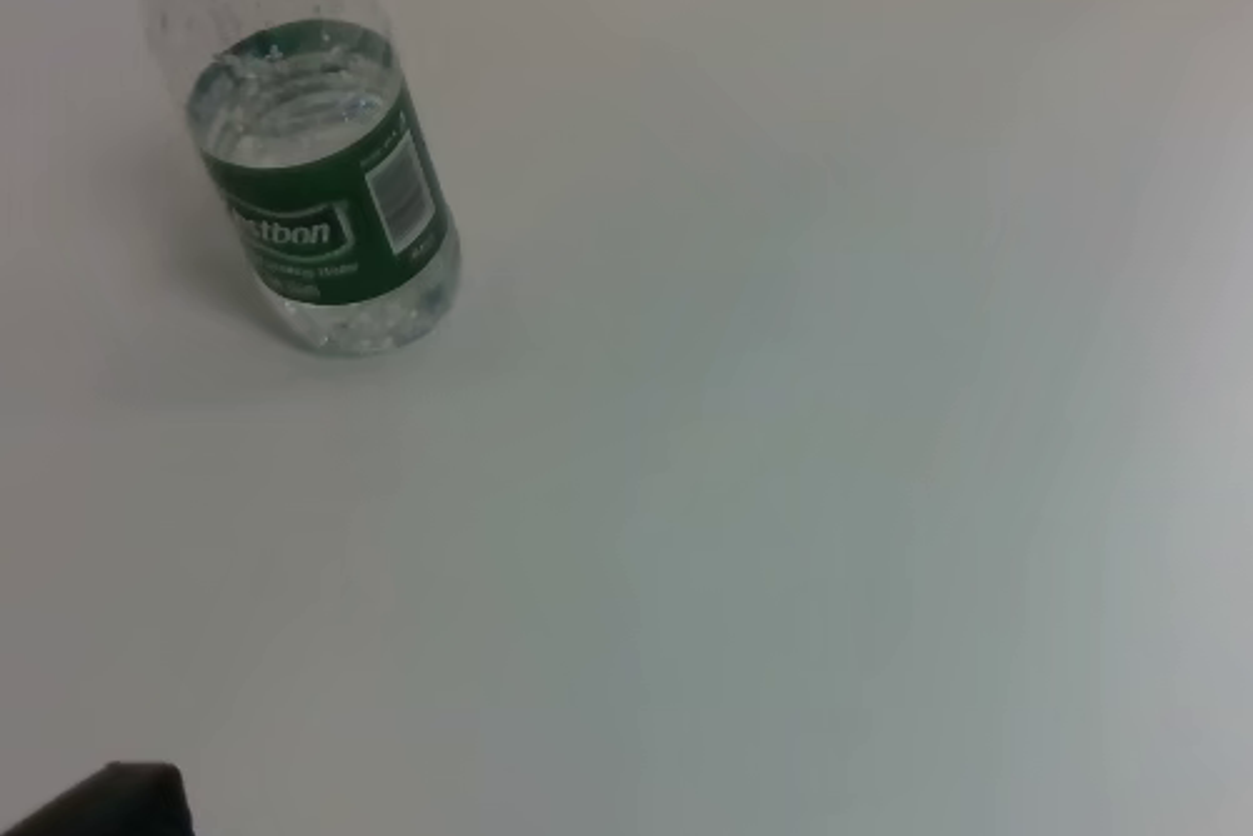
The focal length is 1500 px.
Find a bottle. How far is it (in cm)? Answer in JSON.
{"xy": [308, 158], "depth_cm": 39.8}
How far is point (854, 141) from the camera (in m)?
0.500
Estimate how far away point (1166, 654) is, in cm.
37.4
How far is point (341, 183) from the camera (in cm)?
40.7
